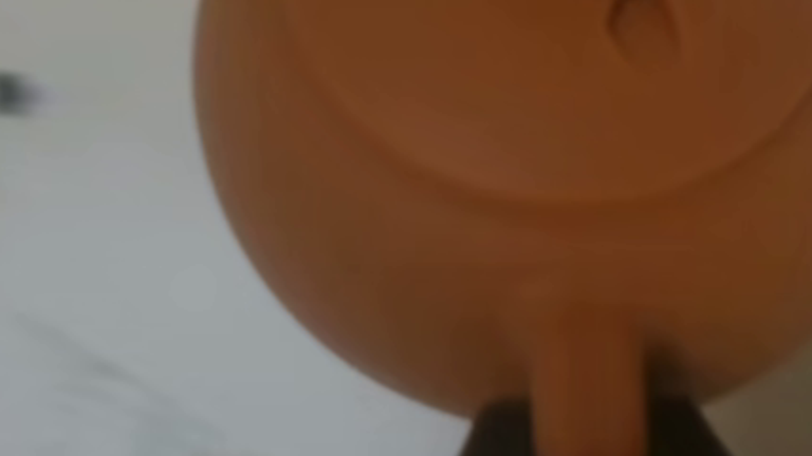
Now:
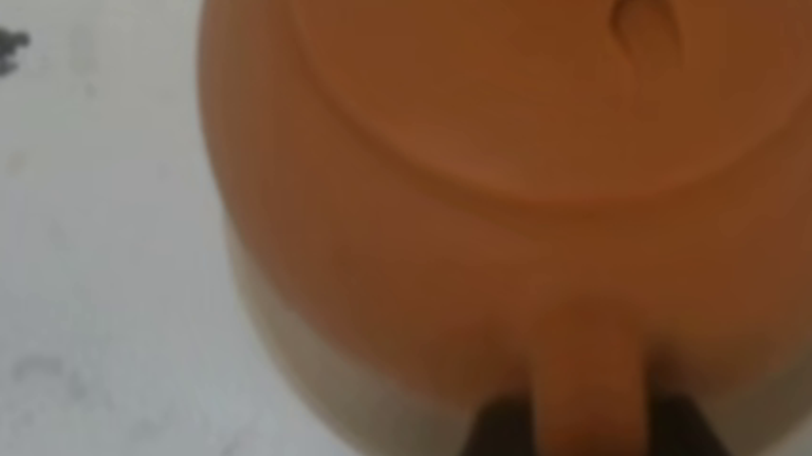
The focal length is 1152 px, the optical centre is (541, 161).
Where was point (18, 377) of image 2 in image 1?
out of view
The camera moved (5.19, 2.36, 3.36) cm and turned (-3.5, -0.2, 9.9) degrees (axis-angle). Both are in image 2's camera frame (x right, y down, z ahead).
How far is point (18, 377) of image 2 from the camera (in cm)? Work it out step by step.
Same point in image 1: out of view, so can't triangulate
Depth by eye: about 19.0 cm
